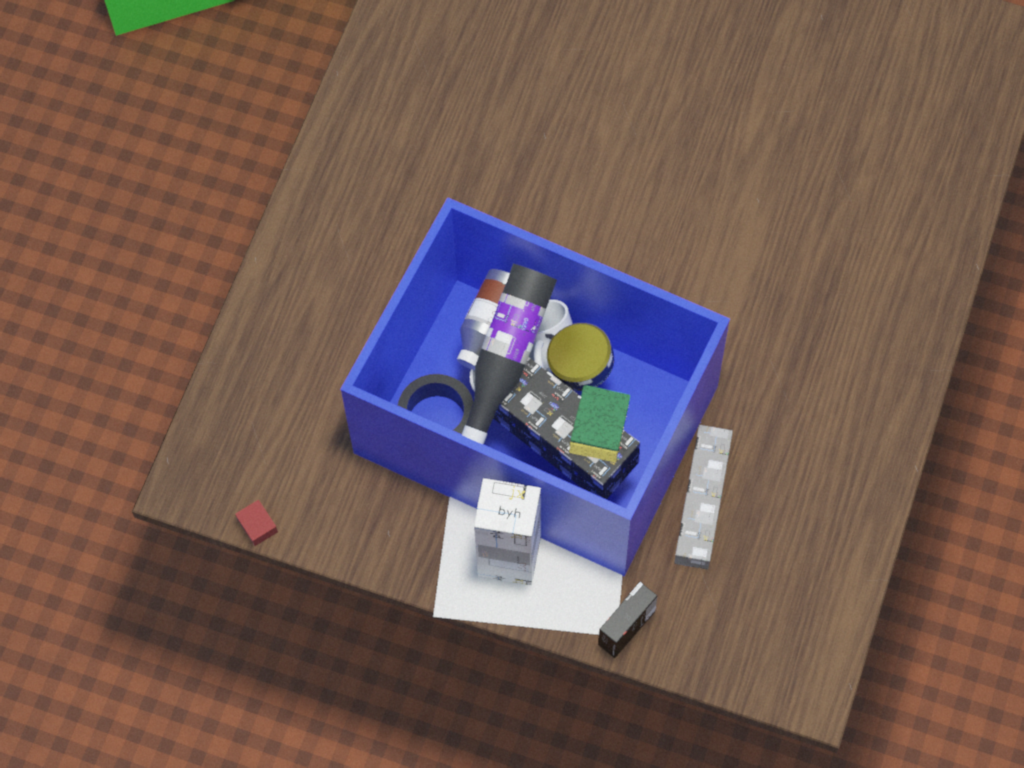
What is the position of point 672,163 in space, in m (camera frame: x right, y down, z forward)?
(0.227, -0.312, 3.248)

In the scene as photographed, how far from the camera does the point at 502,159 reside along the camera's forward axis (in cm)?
325.4

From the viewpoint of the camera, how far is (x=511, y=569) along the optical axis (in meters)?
2.956

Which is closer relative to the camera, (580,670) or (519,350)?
(519,350)

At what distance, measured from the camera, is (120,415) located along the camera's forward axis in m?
3.757

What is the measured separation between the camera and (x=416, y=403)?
3.099 m

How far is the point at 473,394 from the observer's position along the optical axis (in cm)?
310.9

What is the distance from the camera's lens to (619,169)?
3245 millimetres

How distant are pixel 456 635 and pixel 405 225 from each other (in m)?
0.731

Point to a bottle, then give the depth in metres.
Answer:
(507, 345), 2.892 metres

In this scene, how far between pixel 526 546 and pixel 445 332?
0.409 metres

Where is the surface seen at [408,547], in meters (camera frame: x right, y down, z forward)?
(-0.137, 0.216, 3.027)

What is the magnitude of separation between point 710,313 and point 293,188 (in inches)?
26.56

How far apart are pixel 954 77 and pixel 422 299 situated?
0.863 metres

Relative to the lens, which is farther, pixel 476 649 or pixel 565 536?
pixel 476 649

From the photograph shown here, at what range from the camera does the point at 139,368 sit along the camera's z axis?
3.789 metres

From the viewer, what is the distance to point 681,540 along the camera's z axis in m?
2.988

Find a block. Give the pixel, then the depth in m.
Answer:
(256, 523), 3.018 m
